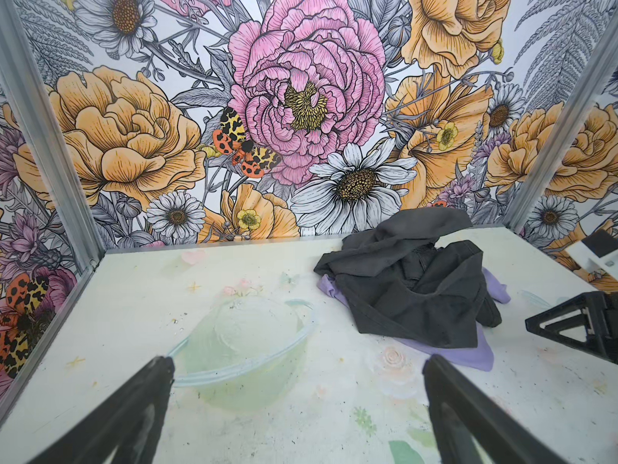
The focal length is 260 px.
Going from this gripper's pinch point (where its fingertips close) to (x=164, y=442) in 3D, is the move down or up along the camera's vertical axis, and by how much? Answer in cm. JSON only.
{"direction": "down", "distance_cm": 19.2}

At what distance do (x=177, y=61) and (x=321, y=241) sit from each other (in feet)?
1.548

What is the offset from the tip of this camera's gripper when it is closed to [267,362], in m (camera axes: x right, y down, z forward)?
(-0.062, 0.143, 0.316)

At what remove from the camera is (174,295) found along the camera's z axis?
495 mm

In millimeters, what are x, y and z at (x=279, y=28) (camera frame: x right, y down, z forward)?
(-56, -353, 470)

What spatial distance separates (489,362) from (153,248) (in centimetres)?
72.4

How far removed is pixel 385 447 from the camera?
0.342 metres

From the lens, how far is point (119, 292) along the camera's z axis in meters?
0.488

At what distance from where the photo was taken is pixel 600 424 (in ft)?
1.300

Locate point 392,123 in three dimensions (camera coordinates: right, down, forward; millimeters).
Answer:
(196, -242, 617)

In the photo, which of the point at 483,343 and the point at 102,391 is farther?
the point at 483,343

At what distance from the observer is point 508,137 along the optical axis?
0.717m

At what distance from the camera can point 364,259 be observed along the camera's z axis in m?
0.519

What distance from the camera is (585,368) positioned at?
18.30 inches

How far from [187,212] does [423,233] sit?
52.1cm

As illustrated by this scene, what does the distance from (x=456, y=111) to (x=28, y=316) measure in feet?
3.119

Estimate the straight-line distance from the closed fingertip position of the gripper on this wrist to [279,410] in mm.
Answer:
321

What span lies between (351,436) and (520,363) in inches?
12.74

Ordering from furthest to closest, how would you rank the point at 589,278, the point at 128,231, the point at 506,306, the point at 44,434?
the point at 589,278
the point at 128,231
the point at 506,306
the point at 44,434

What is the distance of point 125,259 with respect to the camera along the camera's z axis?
1.840 feet

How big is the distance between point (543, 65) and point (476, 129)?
0.187 metres

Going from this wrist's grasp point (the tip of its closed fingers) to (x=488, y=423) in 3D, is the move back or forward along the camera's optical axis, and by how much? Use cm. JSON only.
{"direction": "back", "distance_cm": 2.6}

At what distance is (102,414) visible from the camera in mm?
65

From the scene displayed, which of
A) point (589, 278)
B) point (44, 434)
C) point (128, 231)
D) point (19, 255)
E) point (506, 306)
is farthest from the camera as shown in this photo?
point (589, 278)

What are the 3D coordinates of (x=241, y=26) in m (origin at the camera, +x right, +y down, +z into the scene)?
(-0.122, -0.347, 0.455)

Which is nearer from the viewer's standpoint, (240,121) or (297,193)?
(240,121)

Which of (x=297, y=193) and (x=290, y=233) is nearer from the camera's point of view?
(x=297, y=193)
